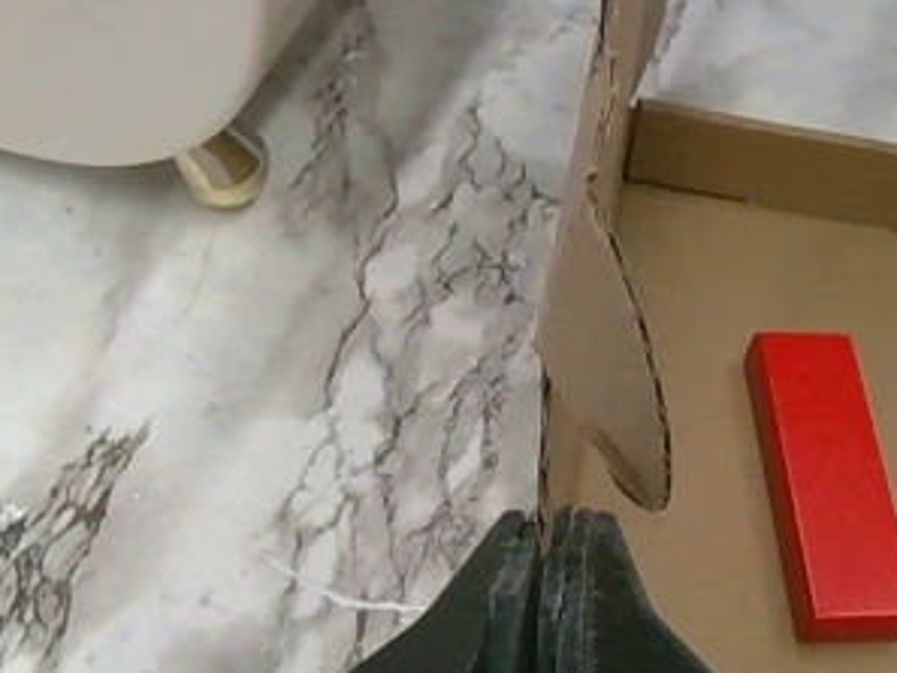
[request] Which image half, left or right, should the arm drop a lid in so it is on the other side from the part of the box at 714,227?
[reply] left
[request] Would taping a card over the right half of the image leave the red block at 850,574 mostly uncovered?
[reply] no
